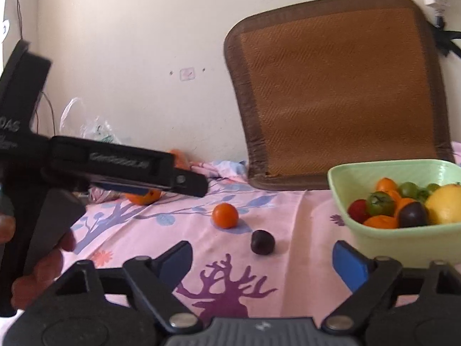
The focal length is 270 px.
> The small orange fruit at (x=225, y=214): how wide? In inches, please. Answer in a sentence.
I'd say 1.2 in.
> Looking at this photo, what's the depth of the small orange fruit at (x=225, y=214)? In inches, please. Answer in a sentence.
That's 12.0 in.
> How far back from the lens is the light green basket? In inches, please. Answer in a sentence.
The depth is 6.4 in.
